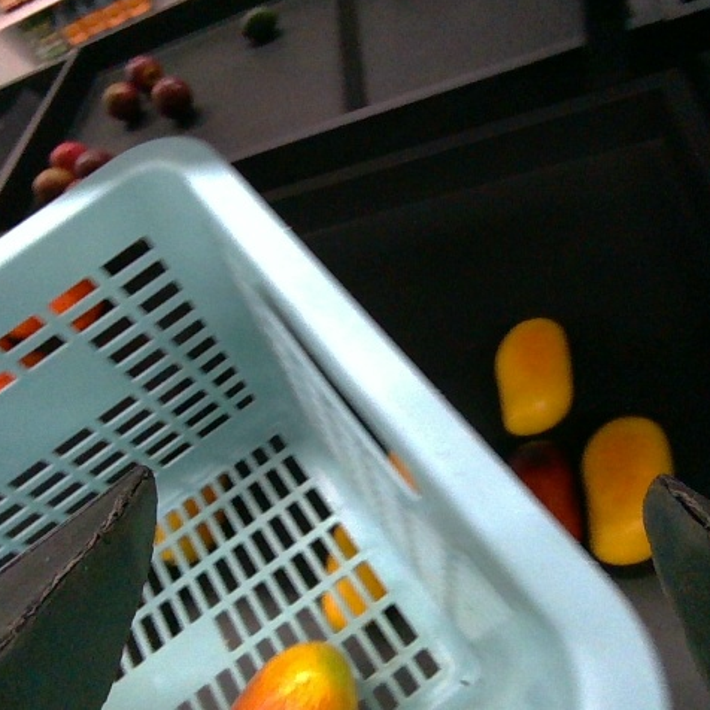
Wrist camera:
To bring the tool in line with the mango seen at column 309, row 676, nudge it left.
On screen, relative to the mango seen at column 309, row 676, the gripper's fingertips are higher.
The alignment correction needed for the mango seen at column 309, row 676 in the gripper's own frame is 3 centimetres left and 22 centimetres down.
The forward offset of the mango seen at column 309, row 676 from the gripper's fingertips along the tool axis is 10 centimetres.
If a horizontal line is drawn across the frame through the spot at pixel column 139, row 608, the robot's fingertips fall above it.
